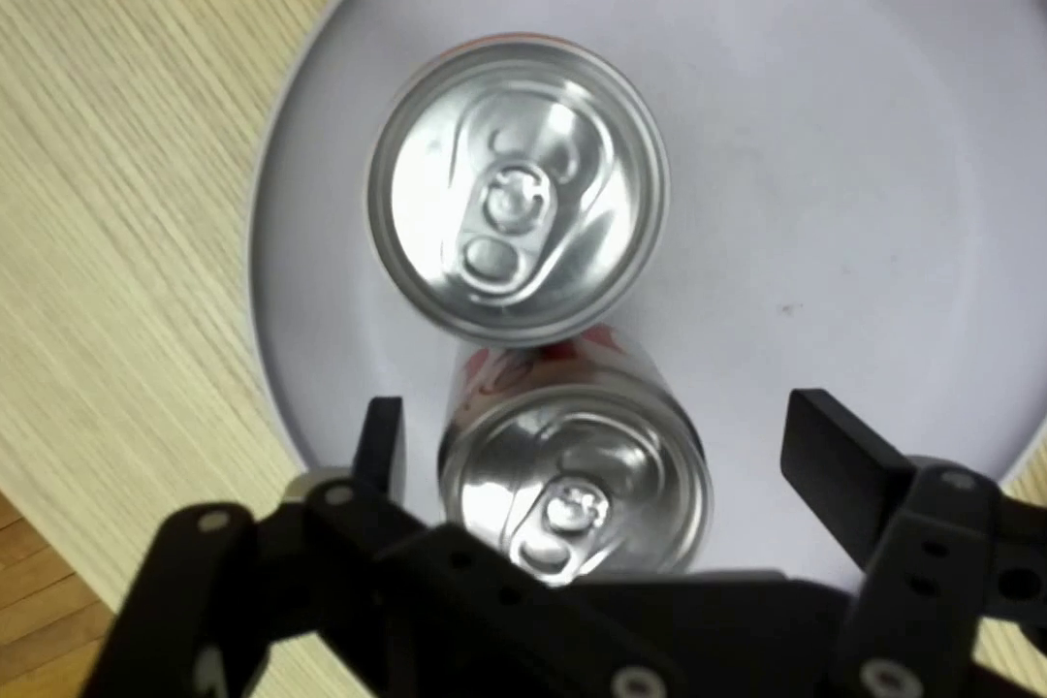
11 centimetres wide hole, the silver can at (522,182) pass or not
yes
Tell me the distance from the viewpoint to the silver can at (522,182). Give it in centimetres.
That's 12.5 centimetres.
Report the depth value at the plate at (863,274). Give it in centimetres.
I'd say 22.9 centimetres.
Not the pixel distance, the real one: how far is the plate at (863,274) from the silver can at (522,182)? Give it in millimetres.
My estimate is 158 millimetres.
